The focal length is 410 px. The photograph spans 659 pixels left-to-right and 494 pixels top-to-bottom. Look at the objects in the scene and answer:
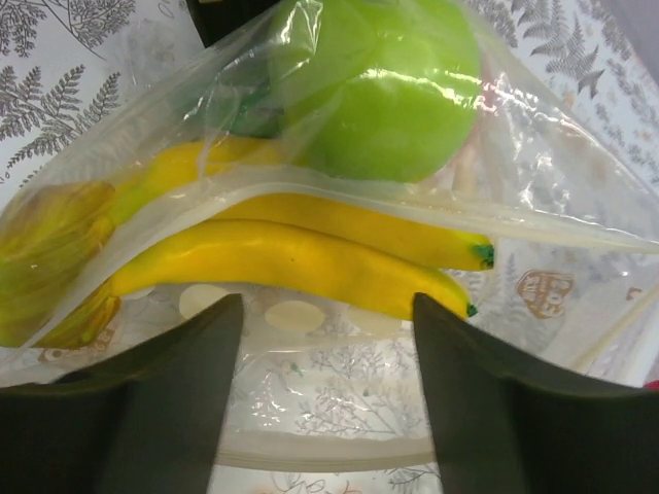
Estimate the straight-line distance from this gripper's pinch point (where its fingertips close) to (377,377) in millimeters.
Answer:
132

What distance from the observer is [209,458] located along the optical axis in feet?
0.362

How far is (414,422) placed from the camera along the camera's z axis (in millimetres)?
266

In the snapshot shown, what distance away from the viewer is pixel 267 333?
0.238 meters

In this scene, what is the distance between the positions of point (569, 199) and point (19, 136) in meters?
0.411

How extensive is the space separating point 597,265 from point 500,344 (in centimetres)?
33.8

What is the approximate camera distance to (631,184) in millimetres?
409

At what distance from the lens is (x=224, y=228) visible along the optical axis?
164mm

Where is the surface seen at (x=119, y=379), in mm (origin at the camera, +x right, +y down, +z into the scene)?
(-37, 23, 71)

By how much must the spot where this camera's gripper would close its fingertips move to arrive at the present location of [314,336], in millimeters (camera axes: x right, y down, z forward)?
(-8, 33, 100)

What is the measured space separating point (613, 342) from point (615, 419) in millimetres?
378

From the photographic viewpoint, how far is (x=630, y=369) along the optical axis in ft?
1.161

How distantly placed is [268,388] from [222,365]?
12.1 centimetres

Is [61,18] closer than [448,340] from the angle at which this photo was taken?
No

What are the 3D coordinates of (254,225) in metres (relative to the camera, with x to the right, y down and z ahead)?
(-0.031, -0.011, 0.166)

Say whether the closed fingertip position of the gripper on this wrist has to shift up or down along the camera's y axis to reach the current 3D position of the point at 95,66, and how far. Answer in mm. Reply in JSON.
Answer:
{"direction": "up", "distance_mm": 123}

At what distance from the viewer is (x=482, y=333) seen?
10.4cm

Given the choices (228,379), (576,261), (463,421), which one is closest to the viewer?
(463,421)

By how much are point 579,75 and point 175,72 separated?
1.274 ft

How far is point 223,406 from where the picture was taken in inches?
4.89

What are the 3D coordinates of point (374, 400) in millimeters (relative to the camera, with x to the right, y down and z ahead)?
(28, 95, 258)

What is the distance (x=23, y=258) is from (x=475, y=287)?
27.4 centimetres

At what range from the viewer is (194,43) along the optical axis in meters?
0.250

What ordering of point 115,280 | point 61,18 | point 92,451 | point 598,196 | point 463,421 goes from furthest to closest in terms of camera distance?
point 598,196
point 61,18
point 115,280
point 463,421
point 92,451

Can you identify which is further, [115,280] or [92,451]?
[115,280]

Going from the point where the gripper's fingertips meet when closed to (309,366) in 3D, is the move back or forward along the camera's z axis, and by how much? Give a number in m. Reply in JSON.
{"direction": "forward", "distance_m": 0.096}
